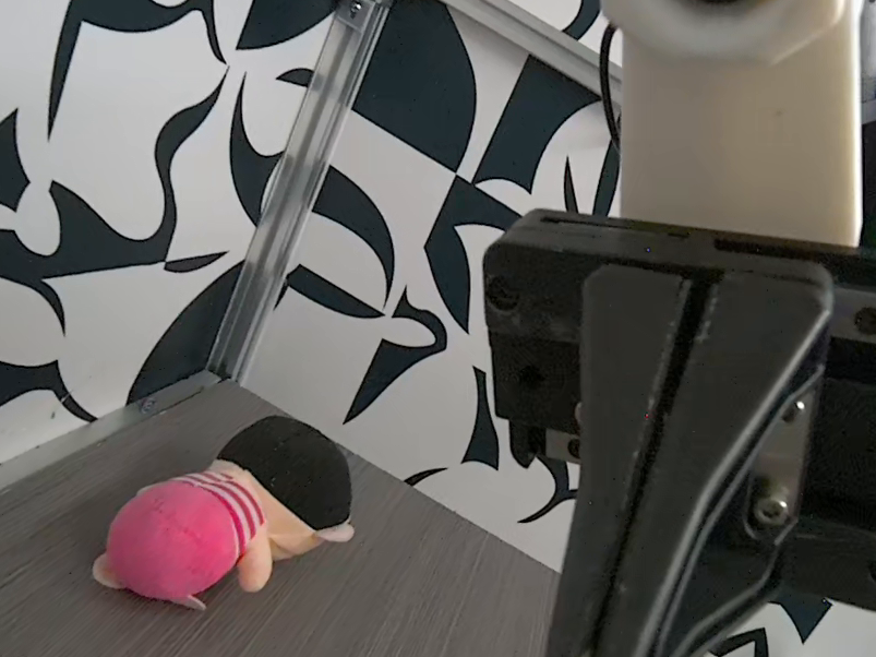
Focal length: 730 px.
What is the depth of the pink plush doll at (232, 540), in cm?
49.2
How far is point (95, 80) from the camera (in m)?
0.485
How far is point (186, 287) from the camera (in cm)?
71.1
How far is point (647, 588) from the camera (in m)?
0.102
